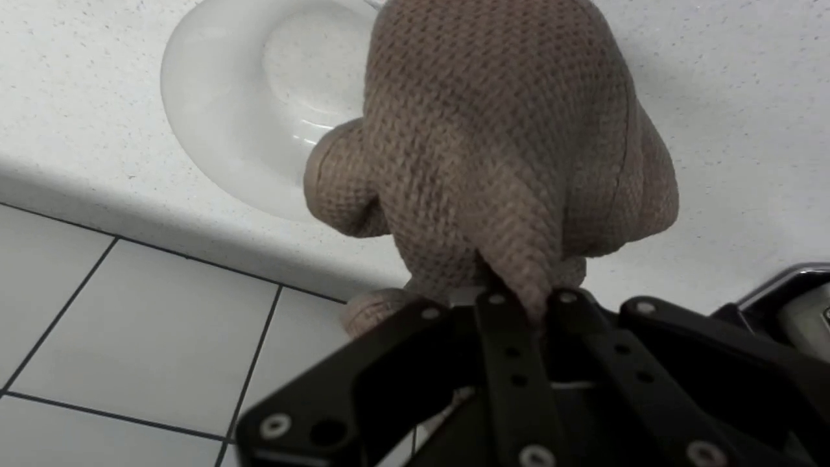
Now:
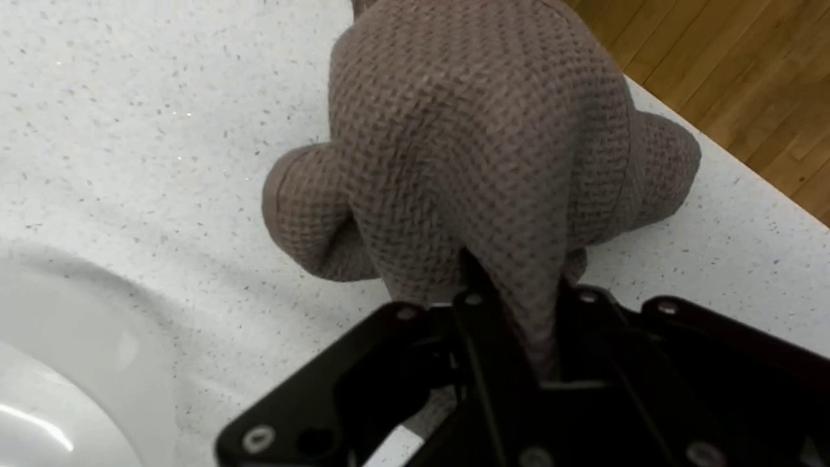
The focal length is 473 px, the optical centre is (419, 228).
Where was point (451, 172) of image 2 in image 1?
moved
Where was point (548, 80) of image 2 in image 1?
moved
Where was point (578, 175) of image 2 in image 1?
moved
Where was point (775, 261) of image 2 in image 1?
out of view
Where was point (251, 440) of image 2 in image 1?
on the gripper
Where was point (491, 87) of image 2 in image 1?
moved
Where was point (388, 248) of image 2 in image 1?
moved
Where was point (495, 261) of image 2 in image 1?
moved
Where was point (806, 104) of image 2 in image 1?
out of view
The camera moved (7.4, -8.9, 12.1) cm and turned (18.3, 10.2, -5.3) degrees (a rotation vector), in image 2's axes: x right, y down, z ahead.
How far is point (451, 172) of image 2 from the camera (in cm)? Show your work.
Same point in image 1: it moved, so can't triangulate
Depth by eye ≈ 13.5 cm
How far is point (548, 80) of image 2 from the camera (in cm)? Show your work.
Same point in image 1: it moved, so can't triangulate
Depth by eye ≈ 12.7 cm
